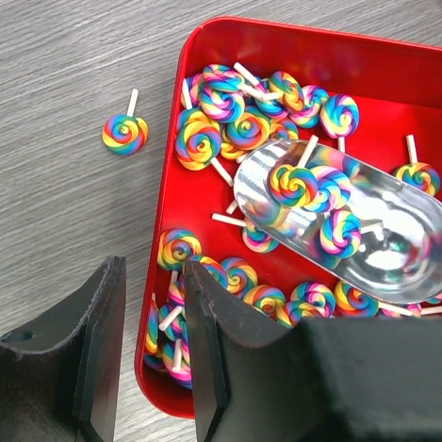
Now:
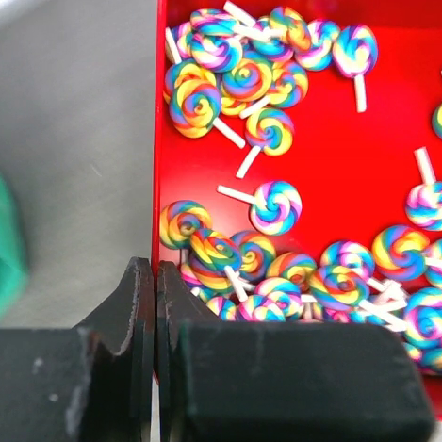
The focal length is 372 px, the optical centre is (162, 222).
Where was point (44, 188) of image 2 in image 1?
out of view
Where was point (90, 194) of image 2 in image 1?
out of view
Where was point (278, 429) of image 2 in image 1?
on the gripper
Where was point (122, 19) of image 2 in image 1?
out of view
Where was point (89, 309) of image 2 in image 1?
out of view
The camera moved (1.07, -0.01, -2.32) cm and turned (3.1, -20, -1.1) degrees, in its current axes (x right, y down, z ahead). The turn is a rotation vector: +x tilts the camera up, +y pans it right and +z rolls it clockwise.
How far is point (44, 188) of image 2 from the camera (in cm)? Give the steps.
In image 1: out of view, so can't triangulate
Estimated depth ≈ 29.0 cm
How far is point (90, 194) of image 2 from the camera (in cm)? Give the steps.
In image 1: out of view, so can't triangulate
Estimated depth ≈ 27.6 cm
